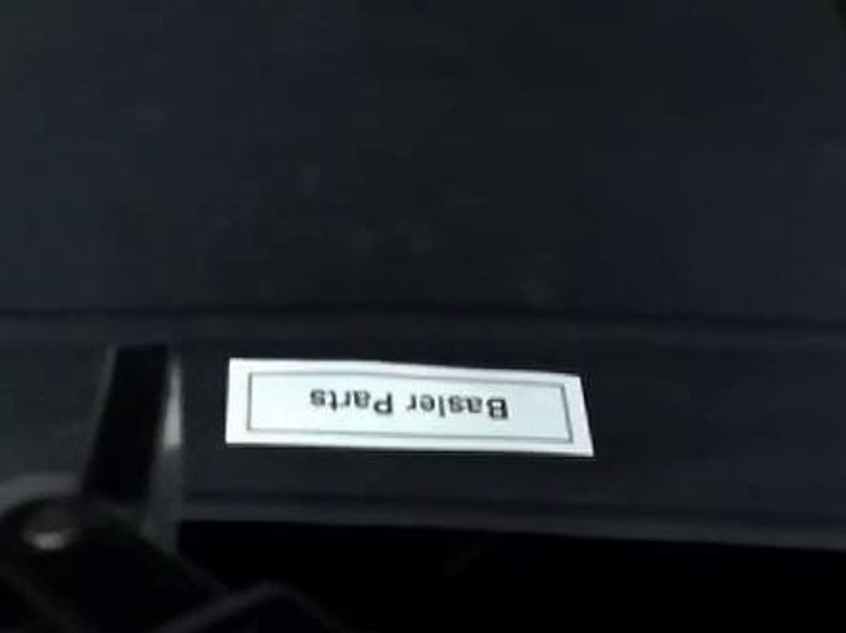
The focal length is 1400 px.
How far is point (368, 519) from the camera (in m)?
0.327
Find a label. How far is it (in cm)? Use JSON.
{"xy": [360, 406], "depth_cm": 34.9}
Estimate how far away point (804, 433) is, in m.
0.352
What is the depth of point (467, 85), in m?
0.454
